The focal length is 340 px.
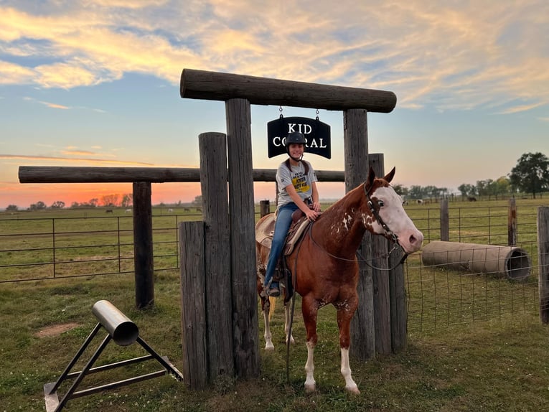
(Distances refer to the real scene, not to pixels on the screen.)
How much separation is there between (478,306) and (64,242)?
80.2 ft

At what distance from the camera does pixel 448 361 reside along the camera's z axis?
4.55 m

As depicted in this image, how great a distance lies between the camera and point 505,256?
8460 millimetres

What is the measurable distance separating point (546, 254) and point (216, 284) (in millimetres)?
5598

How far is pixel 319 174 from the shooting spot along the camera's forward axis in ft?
23.2

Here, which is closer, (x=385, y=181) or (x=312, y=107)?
(x=385, y=181)

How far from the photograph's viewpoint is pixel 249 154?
4.26 meters

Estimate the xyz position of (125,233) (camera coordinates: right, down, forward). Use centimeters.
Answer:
(-1328, 245, 2980)

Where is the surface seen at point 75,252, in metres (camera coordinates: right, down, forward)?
(-10.50, 2.44, 17.69)

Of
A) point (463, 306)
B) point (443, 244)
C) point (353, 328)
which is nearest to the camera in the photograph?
point (353, 328)

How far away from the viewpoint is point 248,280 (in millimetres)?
4203

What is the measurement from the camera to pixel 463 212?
3687 centimetres

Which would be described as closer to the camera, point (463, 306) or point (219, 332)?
point (219, 332)

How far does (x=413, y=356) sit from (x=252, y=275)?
2.59m

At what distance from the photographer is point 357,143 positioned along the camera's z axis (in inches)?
187

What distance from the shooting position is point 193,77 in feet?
12.8

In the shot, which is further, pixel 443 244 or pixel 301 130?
pixel 443 244

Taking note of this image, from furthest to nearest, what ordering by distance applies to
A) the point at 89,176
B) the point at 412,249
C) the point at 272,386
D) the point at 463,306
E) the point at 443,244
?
the point at 443,244 > the point at 463,306 > the point at 89,176 > the point at 272,386 > the point at 412,249

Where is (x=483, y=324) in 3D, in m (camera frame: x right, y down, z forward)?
(3.65, 2.06, 5.87)

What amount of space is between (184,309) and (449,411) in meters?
3.06

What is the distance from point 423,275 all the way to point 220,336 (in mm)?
7750

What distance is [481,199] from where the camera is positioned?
6848cm

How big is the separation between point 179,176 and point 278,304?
135 inches
